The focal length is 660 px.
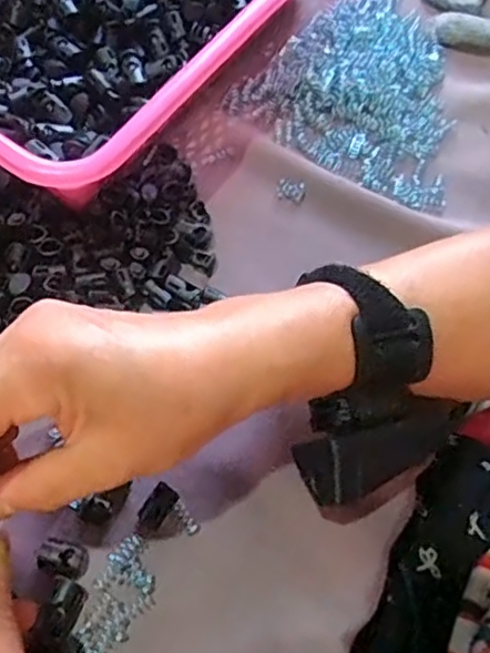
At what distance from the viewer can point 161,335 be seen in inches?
9.71

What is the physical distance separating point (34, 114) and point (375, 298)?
8.61 inches

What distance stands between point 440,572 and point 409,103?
0.29 metres

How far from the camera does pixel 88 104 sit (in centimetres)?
36.7

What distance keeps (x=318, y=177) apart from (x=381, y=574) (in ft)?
0.73

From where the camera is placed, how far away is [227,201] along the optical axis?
0.39 meters

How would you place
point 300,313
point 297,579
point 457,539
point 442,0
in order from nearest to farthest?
point 300,313 < point 297,579 < point 457,539 < point 442,0

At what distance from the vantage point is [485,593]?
383mm

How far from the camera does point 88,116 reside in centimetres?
36.6

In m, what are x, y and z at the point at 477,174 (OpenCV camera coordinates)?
(0.145, -0.096, 0.427)

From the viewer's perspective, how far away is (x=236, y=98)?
0.42m

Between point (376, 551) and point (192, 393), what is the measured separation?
0.14m

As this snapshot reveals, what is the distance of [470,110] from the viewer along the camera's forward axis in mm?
451

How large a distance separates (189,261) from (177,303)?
31 millimetres

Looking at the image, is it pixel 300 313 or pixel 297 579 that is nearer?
pixel 300 313

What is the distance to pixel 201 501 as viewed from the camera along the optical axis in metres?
0.32

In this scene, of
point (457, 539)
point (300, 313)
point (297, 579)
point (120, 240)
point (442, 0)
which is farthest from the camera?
point (442, 0)

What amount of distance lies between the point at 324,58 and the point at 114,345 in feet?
0.93

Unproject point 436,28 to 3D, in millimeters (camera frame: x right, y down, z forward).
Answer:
(133, -208, 467)

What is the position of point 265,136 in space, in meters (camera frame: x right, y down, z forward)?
(0.013, -0.119, 0.414)

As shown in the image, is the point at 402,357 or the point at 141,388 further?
the point at 402,357

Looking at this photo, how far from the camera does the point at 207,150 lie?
0.41m
